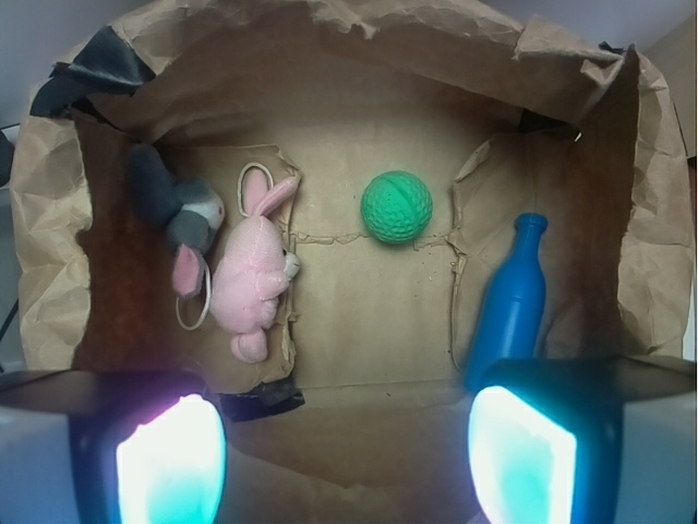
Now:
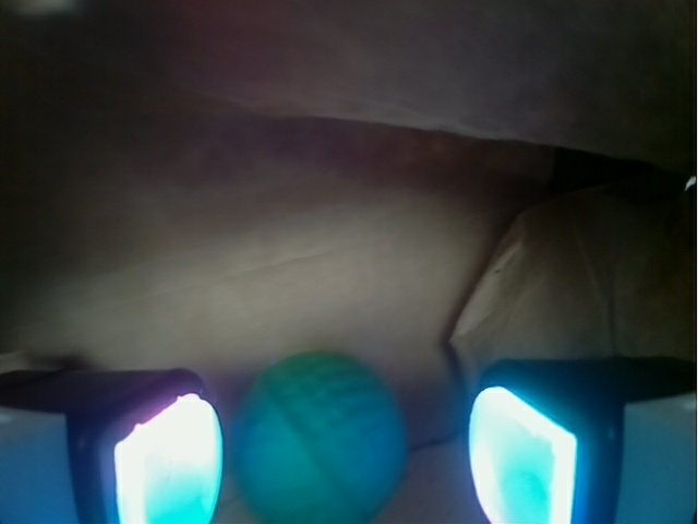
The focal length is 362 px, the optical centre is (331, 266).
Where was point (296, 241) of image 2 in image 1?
[390, 132]
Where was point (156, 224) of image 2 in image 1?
[330, 111]
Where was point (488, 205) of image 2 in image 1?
[485, 132]
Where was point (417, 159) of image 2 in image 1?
[454, 103]
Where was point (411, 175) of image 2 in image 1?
[450, 110]
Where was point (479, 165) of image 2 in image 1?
[484, 111]
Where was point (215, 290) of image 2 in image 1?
[350, 147]
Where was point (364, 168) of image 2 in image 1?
[428, 103]
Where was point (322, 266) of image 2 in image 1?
[399, 145]
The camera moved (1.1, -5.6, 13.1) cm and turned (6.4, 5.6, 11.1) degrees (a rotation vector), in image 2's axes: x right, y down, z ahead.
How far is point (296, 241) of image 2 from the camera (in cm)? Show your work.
In image 1: (390, 132)
Lens distortion: small
With the camera's turn undone = (390, 132) rotated by (-6.4, -5.6, -11.1) degrees = (331, 172)
Parallax in y = 172 - 241 = -69 px
Pixels from centre = 172 - 266 = -94 px
Depth = (focal length * move down - pixels from centre * move ahead) / parallax = (362 * (-5.6) - (-94) * 13.1) / (-69) = (-2027.2 - (-1231.4)) / (-69) = -795.8 / (-69) = 11.5 cm
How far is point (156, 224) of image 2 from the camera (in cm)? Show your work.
In image 1: (330, 111)
Lens distortion: small
With the camera's turn undone = (330, 111) rotated by (-6.4, -5.6, -11.1) degrees = (270, 162)
Parallax in x = 270 - 156 = 114 px
Pixels from centre = 270 - 331 = -61 px
Depth = (focal length * move right - pixels from centre * move ahead) / parallax = (362 * 1.1 - (-61) * 13.1) / 114 = (398.2 - (-799.1)) / 114 = 1197.3 / 114 = 10.5 cm
